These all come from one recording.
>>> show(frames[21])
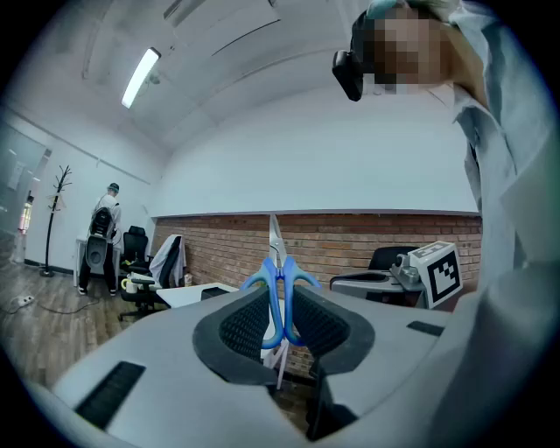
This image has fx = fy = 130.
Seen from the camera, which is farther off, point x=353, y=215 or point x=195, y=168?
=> Point x=195, y=168 is further away.
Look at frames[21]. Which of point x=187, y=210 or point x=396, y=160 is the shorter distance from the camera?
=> Point x=396, y=160, by the look of it.
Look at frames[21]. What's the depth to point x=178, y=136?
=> The depth is 2.2 m.
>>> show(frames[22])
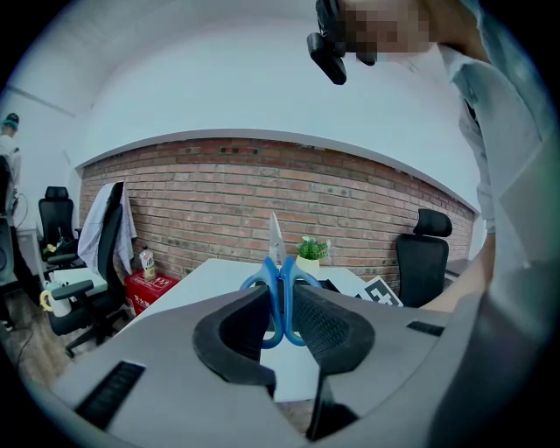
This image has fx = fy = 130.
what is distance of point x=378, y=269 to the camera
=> Looks like 0.8 m.
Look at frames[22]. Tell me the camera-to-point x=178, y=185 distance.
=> It's about 0.7 m away.
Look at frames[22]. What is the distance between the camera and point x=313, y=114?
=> 0.6 m or so.
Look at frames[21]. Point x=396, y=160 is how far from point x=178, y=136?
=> My estimate is 3.7 m.
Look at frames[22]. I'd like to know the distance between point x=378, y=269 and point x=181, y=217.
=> approx 1.4 m
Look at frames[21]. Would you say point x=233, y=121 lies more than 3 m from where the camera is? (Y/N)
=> N.
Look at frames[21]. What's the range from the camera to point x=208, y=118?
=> I'd estimate 1.9 m.
